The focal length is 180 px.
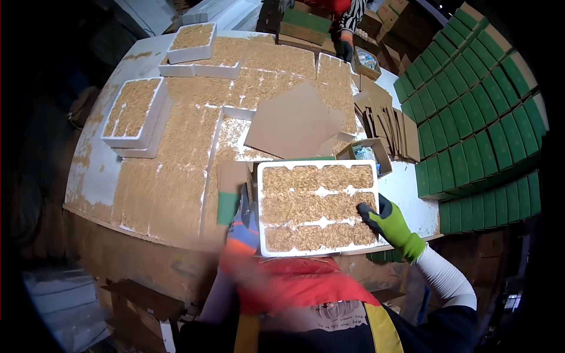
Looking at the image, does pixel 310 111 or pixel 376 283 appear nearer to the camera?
pixel 310 111

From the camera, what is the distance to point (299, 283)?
0.803ft

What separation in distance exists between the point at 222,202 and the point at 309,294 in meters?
0.39

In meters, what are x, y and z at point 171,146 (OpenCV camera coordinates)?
(-0.362, -0.100, 0.525)

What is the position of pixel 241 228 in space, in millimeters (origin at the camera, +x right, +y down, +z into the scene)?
(-70, 99, 329)

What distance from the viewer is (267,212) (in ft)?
1.09

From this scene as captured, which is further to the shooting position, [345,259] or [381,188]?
[345,259]

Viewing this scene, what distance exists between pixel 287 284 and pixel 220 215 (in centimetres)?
33.1

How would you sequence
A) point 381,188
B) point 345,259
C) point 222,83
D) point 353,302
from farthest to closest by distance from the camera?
1. point 345,259
2. point 381,188
3. point 222,83
4. point 353,302

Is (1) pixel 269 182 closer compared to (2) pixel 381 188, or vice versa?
(1) pixel 269 182

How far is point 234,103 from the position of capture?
2.005 ft

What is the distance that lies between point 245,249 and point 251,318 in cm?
14.6

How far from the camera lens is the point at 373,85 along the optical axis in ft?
2.94

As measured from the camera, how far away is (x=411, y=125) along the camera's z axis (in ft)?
2.49

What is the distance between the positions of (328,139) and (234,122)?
375 mm

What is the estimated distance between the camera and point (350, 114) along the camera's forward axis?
69.8cm

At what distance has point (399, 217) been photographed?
0.959 ft

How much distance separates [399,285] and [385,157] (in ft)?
5.58

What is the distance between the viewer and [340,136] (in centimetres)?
73.3

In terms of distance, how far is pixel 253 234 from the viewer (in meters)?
0.32

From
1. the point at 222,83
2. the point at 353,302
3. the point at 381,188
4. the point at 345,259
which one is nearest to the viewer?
the point at 353,302

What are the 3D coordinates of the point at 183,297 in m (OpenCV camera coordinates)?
(-0.729, 0.929, 1.010)

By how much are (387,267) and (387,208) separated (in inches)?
59.60
